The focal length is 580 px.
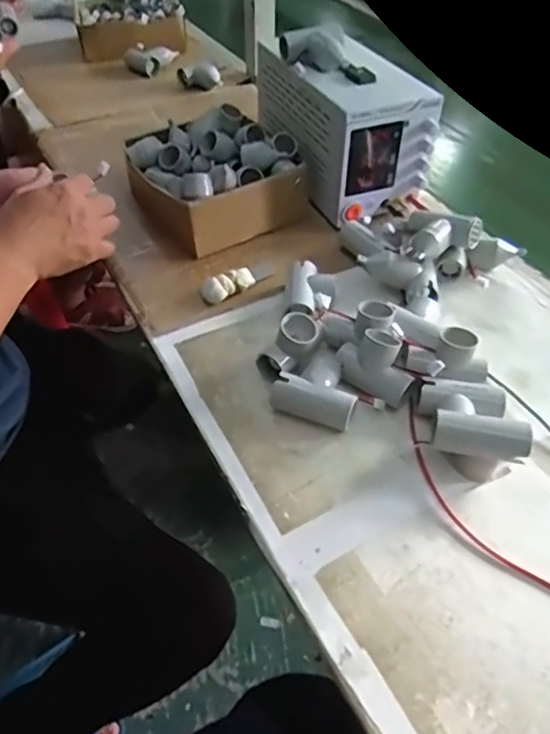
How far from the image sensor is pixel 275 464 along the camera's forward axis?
1.635 feet

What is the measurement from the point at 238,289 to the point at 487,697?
44.7 cm

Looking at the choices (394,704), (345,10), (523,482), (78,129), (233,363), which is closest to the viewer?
(394,704)

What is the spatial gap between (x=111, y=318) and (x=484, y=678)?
132.8 cm

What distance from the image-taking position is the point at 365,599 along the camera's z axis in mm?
414

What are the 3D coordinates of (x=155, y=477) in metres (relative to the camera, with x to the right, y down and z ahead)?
(-0.274, 0.252, 1.319)

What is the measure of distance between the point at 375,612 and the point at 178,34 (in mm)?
1191

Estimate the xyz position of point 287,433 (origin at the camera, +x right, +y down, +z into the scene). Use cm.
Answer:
(1.1, 6.1, 52.2)

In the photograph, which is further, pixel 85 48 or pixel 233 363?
pixel 85 48

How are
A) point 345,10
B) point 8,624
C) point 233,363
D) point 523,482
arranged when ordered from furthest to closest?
point 345,10 > point 8,624 > point 233,363 > point 523,482

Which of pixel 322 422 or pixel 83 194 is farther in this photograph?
pixel 83 194

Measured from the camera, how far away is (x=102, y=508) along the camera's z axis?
2.075 feet

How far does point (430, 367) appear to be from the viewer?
519 millimetres

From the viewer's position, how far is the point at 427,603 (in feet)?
1.358

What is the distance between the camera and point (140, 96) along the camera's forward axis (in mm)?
1067

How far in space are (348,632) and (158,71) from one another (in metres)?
1.083

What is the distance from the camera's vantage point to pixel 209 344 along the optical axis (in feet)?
1.977

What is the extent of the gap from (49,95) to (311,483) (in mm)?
958

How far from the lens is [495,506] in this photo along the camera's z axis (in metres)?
0.470

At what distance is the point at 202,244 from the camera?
698 mm

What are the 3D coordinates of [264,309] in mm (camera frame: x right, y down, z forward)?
(-11, -62, 629)

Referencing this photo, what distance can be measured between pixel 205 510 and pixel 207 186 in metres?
0.800

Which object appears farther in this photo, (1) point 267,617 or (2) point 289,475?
(1) point 267,617
